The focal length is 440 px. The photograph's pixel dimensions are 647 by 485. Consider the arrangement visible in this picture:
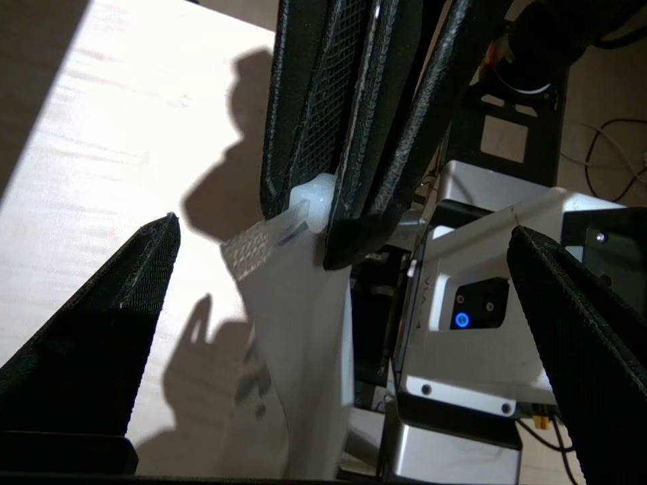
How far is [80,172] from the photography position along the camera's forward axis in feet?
0.998

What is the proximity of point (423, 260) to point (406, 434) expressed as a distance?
0.192 m

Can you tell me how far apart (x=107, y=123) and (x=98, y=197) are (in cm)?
5.6

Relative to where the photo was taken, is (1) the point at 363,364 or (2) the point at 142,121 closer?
(2) the point at 142,121

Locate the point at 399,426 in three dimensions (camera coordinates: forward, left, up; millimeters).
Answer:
(451, -79, -192)

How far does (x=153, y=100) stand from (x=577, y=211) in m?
0.307

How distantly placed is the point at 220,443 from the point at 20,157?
0.804 ft

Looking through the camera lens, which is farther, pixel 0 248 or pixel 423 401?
pixel 423 401

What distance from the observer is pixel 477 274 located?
414 mm

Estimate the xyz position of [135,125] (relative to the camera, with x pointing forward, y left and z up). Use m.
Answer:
(0.319, 0.140, 0.087)

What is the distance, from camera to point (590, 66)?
1.373m

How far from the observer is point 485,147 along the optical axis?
541mm

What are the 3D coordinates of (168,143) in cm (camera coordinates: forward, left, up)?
(32.2, 11.6, 7.4)

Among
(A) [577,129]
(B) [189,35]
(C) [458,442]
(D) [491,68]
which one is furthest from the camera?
(A) [577,129]

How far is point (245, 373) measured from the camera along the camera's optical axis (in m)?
0.309

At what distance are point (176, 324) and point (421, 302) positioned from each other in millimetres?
281

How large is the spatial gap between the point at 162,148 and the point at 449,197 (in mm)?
331

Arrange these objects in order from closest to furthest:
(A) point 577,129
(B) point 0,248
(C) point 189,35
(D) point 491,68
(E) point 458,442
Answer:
(B) point 0,248 → (C) point 189,35 → (E) point 458,442 → (D) point 491,68 → (A) point 577,129

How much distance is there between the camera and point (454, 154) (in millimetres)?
530

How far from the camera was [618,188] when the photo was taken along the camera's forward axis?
4.335ft

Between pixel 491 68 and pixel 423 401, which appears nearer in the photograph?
pixel 423 401

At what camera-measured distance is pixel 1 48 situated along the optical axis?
0.306 m

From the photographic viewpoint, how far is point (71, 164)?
0.997 feet
